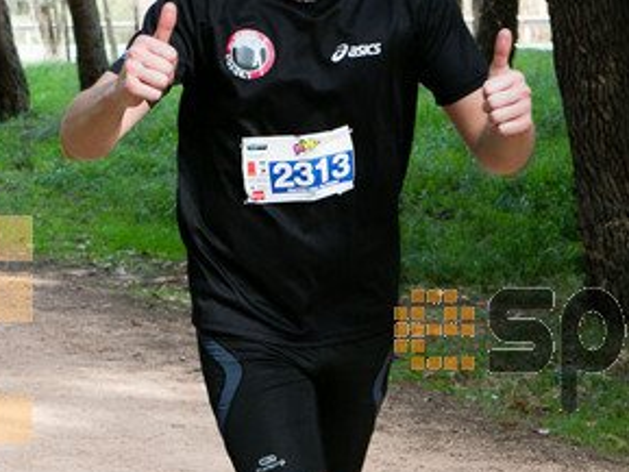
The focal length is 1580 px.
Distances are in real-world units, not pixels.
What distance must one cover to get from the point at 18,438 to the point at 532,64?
2056 cm

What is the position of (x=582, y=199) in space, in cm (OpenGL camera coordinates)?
(175, 24, -1039)

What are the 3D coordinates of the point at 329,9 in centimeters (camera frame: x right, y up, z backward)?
(3, 52, -369)

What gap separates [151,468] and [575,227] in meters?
6.21

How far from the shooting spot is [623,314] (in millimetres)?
10197

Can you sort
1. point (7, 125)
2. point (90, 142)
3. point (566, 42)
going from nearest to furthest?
point (90, 142), point (566, 42), point (7, 125)

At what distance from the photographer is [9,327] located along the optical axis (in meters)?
11.0

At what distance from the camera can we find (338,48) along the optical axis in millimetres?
3673

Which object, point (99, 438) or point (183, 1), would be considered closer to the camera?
point (183, 1)

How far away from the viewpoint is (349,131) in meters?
3.70

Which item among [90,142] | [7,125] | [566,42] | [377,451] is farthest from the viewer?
[7,125]

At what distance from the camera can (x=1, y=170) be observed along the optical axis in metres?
19.2

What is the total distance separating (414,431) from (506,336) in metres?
1.95

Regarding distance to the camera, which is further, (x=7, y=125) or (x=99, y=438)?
(x=7, y=125)

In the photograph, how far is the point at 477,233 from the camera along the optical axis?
1339cm

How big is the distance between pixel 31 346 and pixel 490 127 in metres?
6.98

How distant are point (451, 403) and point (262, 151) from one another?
5.69 metres

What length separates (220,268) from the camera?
3765 mm

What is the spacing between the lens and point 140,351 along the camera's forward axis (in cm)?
1023

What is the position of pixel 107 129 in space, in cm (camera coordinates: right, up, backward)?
(-47, 24, -356)

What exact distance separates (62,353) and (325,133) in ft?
22.1

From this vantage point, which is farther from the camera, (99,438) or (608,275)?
(608,275)

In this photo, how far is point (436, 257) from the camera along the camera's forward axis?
12.4m
